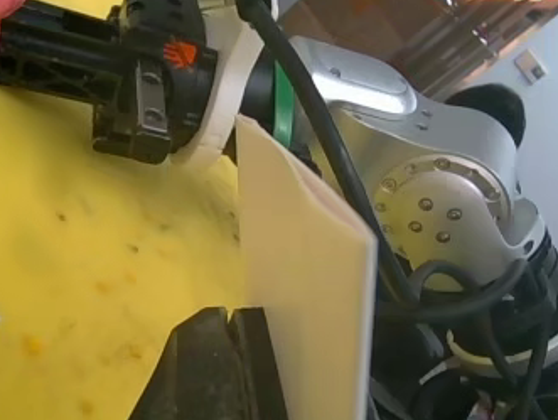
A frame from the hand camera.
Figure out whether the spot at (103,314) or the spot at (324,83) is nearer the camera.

spot at (103,314)

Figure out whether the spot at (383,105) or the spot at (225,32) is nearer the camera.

spot at (225,32)

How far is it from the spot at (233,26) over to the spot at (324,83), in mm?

47

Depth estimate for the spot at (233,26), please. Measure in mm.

234

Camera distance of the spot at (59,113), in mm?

268

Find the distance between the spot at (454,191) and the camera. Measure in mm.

262

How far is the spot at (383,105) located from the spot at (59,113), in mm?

130

